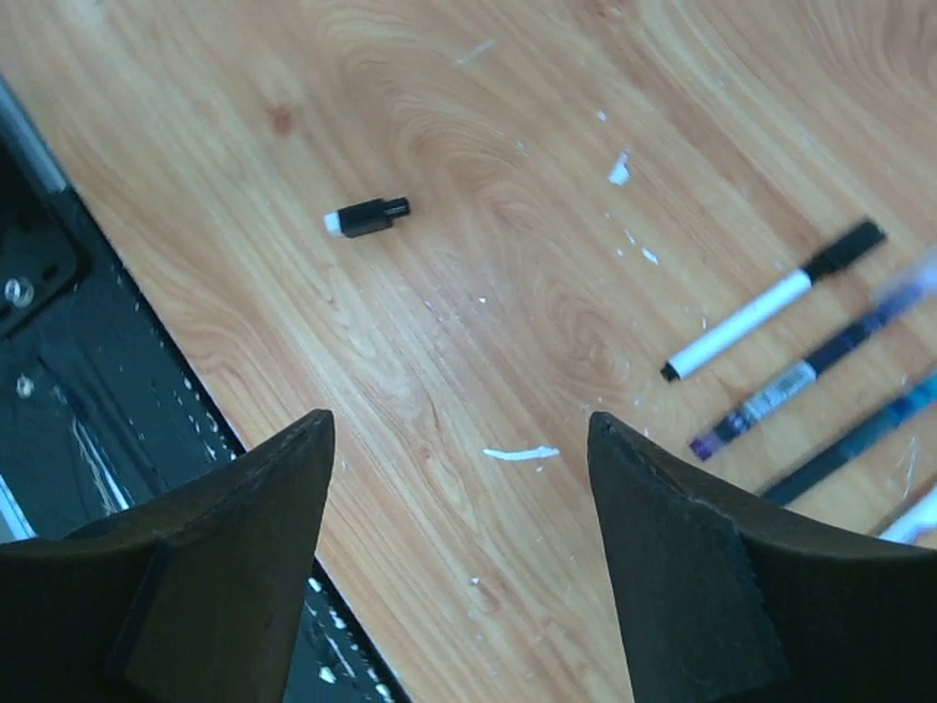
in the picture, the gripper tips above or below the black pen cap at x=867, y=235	below
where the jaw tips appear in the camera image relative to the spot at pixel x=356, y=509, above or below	above
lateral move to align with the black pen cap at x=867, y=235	right by 17 cm
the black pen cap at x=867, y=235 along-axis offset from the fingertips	10 cm
